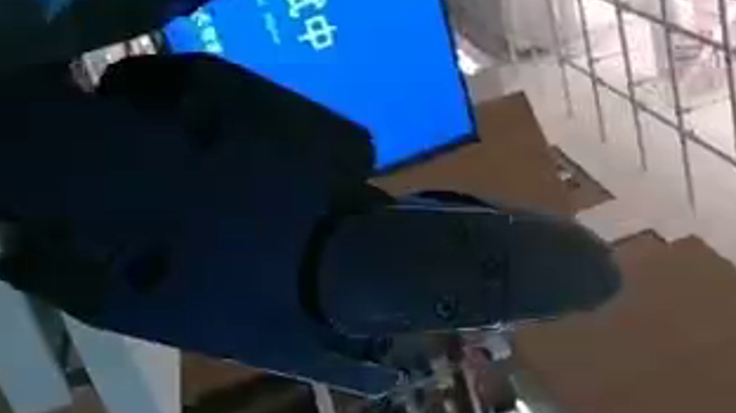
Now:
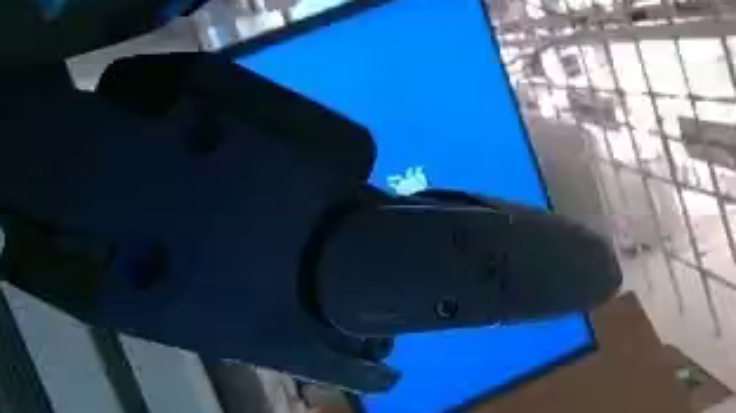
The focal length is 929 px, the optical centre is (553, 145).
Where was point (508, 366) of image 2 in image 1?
[387, 152]
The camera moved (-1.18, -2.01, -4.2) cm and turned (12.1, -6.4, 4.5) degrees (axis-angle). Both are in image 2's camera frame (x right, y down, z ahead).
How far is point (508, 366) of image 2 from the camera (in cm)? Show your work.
In image 1: (387, 152)
Lens distortion: small
Corrected for the turn = (387, 152) rotated by (-12.1, 6.4, -4.5) degrees = (499, 359)
Disparity in x = 499 - 508 = -9 px, too small to triangulate
Estimated depth ~ 132.5 cm
